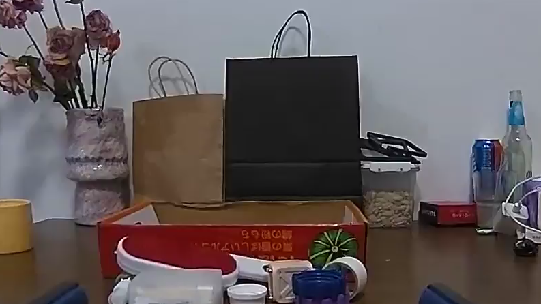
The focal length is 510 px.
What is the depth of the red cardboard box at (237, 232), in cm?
61.5
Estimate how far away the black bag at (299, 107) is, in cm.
95.1
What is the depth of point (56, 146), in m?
1.120
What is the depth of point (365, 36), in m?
1.009
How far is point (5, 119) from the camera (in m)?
1.136
